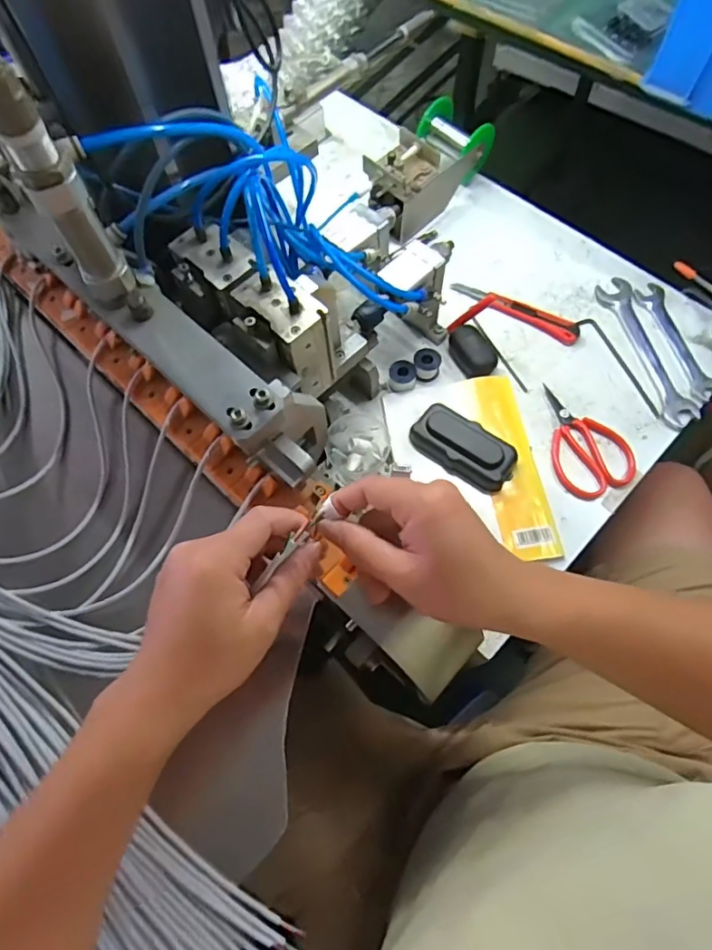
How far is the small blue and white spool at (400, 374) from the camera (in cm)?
58.4
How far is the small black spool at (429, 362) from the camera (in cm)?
58.4
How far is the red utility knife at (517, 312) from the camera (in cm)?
62.4
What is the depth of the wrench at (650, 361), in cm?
59.7
